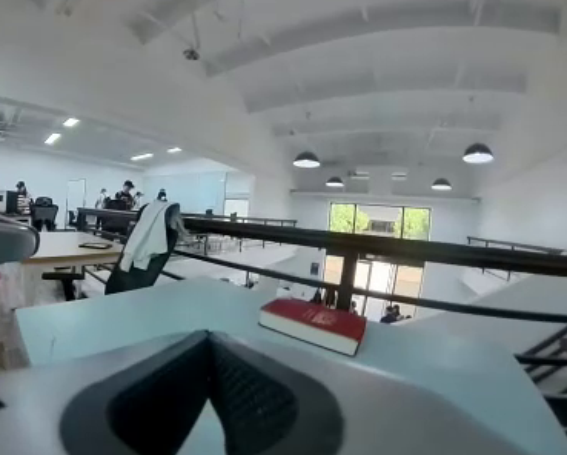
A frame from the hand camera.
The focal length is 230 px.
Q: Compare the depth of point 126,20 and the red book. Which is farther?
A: point 126,20
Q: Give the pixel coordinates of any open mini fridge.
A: open mini fridge not visible
